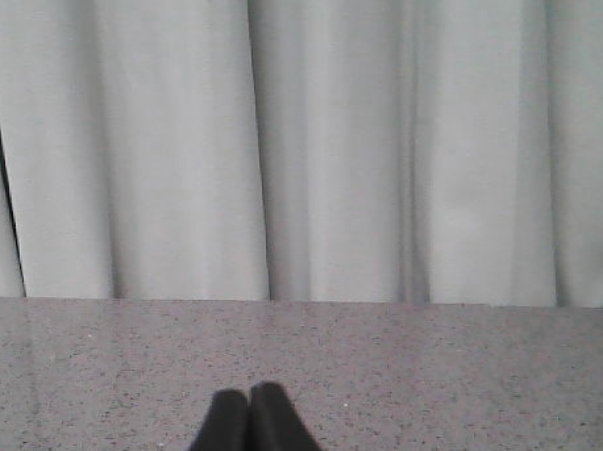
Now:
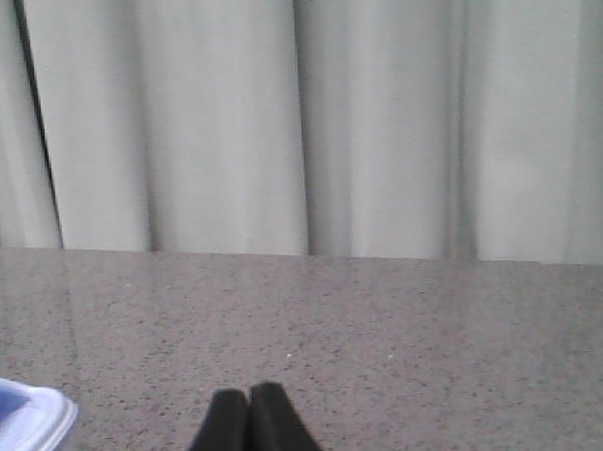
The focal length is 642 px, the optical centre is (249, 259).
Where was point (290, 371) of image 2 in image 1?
hidden
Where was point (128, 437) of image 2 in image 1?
out of view
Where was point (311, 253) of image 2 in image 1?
[270, 298]
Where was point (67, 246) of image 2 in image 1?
[29, 294]
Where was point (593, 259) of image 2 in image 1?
[538, 302]
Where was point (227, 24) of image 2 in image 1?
[185, 81]
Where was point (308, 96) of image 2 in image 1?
[265, 148]
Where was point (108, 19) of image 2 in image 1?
[69, 75]
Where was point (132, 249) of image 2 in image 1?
[95, 296]
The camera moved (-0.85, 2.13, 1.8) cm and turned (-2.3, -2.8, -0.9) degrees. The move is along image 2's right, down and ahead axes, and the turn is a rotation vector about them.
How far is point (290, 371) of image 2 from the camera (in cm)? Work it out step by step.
Match in image 1: hidden, so can't triangulate
Depth ≈ 45.8 cm
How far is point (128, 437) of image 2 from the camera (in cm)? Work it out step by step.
Match in image 1: out of view, so can't triangulate
Depth ≈ 39.3 cm
